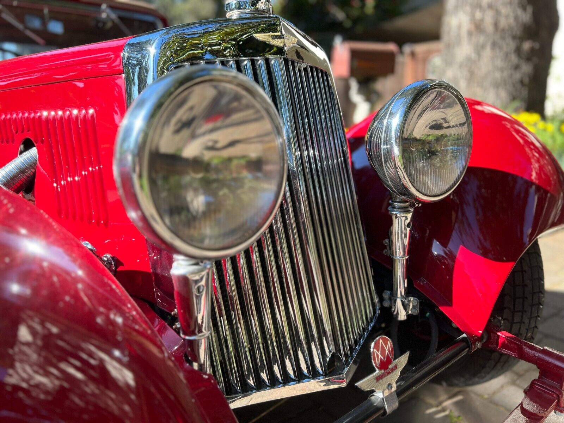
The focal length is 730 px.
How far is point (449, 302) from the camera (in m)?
1.205
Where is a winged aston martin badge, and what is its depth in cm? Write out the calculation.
Pixel: (384, 372)
Edge pixels: (385, 336), (386, 413)
Span in the image = √((386 − 385)² + (413 − 336)²) = 77 px
True span ≈ 11.3 cm
Depth = focal length × true span ÷ span in the image = 730 × 11.3 ÷ 77 = 107.1 cm
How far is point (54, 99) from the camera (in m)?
1.147
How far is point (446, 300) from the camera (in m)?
1.210
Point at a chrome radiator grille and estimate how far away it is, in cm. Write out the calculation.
Pixel: (299, 252)
Edge pixels: (282, 385), (316, 69)
Span in the image = √((316 − 282)² + (385 − 69)²) = 318 px
True span ≈ 48.3 cm
Depth = focal length × true span ÷ span in the image = 730 × 48.3 ÷ 318 = 110.9 cm
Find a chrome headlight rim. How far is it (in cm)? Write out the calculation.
Pixel: (142, 145)
Edge pixels: (155, 244), (201, 66)
Span in the image = √((201 − 155)² + (244 − 66)²) = 184 px
True span ≈ 20.3 cm
Depth = focal length × true span ÷ span in the image = 730 × 20.3 ÷ 184 = 80.5 cm
